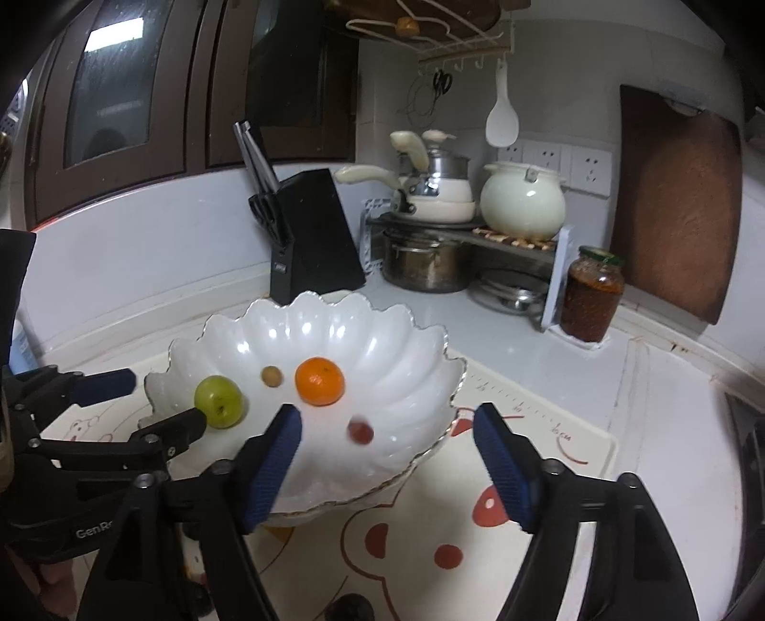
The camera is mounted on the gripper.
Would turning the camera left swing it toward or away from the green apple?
Toward
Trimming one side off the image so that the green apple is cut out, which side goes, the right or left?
Left
